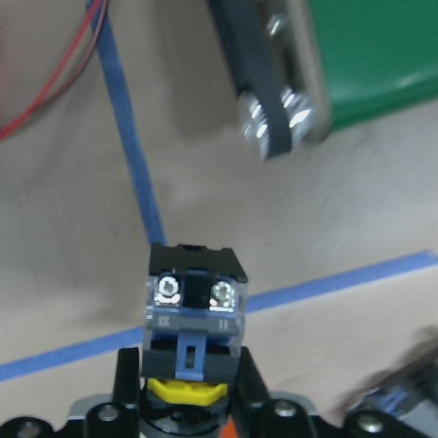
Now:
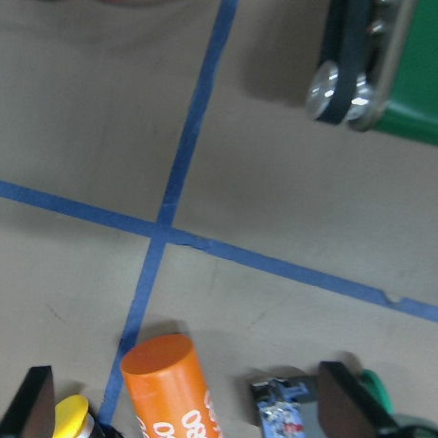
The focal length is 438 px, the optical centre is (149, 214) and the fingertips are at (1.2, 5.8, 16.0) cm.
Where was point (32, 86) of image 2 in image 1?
out of view
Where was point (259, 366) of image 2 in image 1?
[348, 388]
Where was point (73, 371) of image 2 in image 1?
out of view
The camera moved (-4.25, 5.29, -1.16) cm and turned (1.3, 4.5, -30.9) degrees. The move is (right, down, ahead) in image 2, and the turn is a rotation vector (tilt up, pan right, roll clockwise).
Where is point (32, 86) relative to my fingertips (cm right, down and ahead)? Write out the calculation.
Same point in image 1: out of view, so can't triangulate
Depth by eye ≈ 24.9 cm
Right of the camera = (x - centre x) · depth / focal length = (32 - 149) · 24.9 / 438 = -6.7 cm
Down from the camera = (y - centre y) · depth / focal length = (86 - 214) · 24.9 / 438 = -7.3 cm
Offset = (right, down, depth) - fingertips = (-6.7, -7.3, 24.9) - (1.2, 5.8, 16.0) = (-7.9, -13.1, 8.9) cm
Is that point where the fingertips would close? no
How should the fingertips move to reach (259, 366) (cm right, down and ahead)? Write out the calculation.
Same point in image 1: (348, 388)
Lens distortion: small
Corrected for the turn = (348, 388) rotated by (-1.3, -4.5, 30.9) degrees = (194, 463)
Parallax in y = 463 - 366 = 97 px
Pixels from centre = 463 - 214 = 249 px
Depth = (focal length · move down - pixels from centre · move ahead) / parallax = (438 · 5.29 - 249 · (-1.16)) / 97 = (2317.02 - (-288.84)) / 97 = 2605.86 / 97 = 26.9 cm
Right of the camera = (x - centre x) · depth / focal length = (259 - 149) · 26.9 / 438 = 6.8 cm
Down from the camera = (y - centre y) · depth / focal length = (366 - 214) · 26.9 / 438 = 9.3 cm
Offset = (right, down, depth) - fingertips = (6.8, 9.3, 26.9) - (1.2, 5.8, 16.0) = (5.6, 3.5, 10.9) cm
Is that point where the fingertips would close? no
